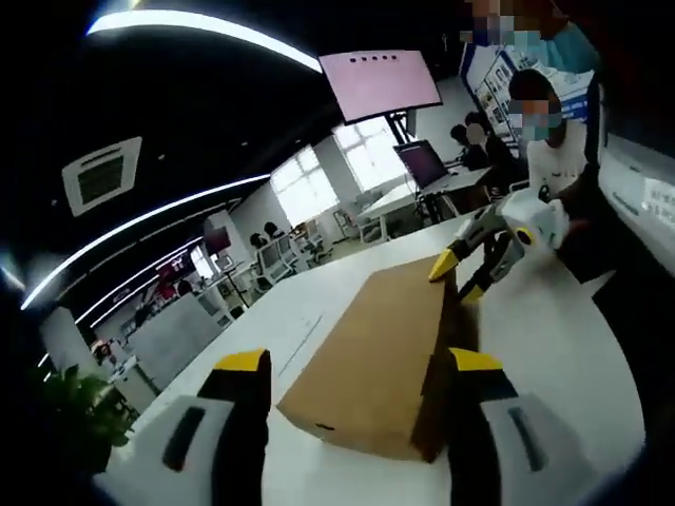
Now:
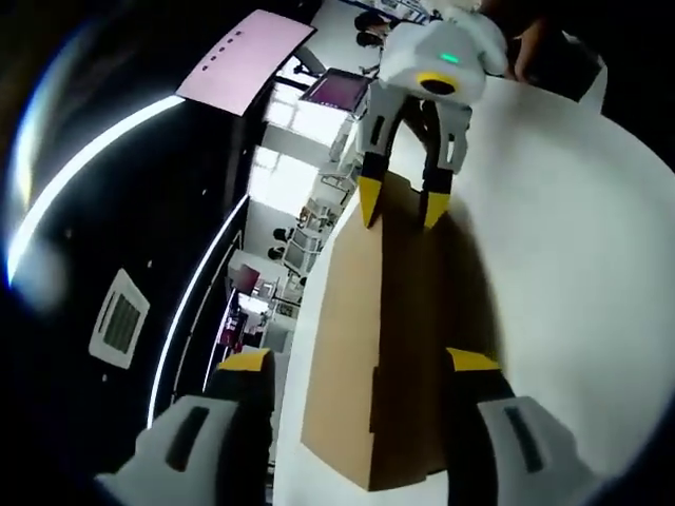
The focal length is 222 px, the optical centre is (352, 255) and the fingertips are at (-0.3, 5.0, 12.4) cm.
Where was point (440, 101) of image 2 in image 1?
[514, 241]
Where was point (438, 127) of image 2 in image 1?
[502, 253]
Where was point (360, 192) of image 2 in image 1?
[444, 259]
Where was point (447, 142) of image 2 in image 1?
[501, 264]
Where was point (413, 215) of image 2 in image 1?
[455, 291]
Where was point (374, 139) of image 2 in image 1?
[472, 237]
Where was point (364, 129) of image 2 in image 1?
[472, 227]
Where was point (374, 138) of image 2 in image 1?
[472, 236]
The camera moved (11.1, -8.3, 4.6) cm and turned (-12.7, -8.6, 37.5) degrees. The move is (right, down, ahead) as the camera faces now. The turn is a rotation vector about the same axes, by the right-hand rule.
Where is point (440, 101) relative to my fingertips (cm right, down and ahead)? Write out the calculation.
Same point in image 1: (514, 241)
Lens distortion: too large to triangulate
Depth ≈ 14.8 cm
Right of the camera ≈ 7.7 cm
Down from the camera ≈ -13.4 cm
Offset = (right, down, depth) − fingertips = (7.7, -13.4, 14.8) − (-0.3, 5.0, 12.4) = (8.0, -18.4, 2.4) cm
Would closing now pinch that exact spot? no
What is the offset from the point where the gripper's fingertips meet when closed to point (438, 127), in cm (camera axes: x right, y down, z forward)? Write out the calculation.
Same point in image 1: (502, 253)
Lens distortion: too large to triangulate
Depth ≈ 16.5 cm
Right of the camera ≈ 7.7 cm
Down from the camera ≈ -11.6 cm
Offset = (right, down, depth) − fingertips = (7.7, -11.6, 16.5) − (-0.3, 5.0, 12.4) = (8.0, -16.6, 4.1) cm
Would closing now pinch that exact spot? no
